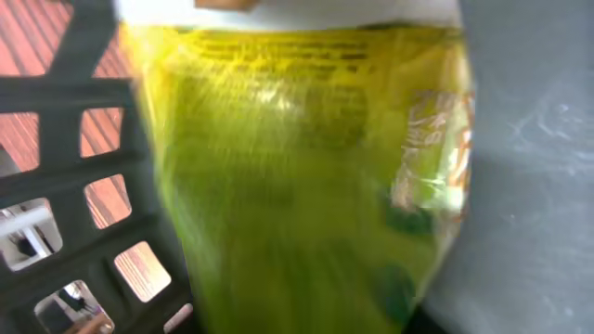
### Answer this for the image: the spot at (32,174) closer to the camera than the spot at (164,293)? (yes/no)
Yes

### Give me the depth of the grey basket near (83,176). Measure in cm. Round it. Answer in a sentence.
The grey basket near (83,176) appears at a camera distance of 10cm.

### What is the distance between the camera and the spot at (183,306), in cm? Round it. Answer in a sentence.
The estimated depth of the spot at (183,306) from the camera is 11cm.

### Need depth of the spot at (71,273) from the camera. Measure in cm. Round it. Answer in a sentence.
The spot at (71,273) lies at roughly 9cm from the camera.

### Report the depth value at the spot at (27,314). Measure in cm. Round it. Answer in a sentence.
Judging by eye, the spot at (27,314) is 8cm from the camera.

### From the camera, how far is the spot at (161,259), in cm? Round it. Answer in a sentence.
Looking through the camera, the spot at (161,259) is about 12cm away.

